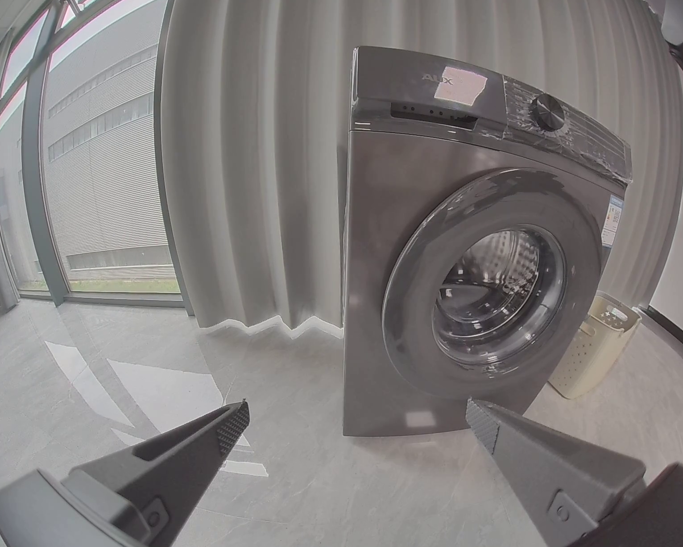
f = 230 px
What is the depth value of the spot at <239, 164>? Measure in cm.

The depth is 75.8 cm.

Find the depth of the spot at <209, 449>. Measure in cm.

Roughly 6.5 cm.

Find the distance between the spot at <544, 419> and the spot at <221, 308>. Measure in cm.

About 138.9 cm apart.

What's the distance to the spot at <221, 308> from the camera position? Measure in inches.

Close to 39.7 in.

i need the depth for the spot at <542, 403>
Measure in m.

0.587 m or so.

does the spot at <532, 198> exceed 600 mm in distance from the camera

nope

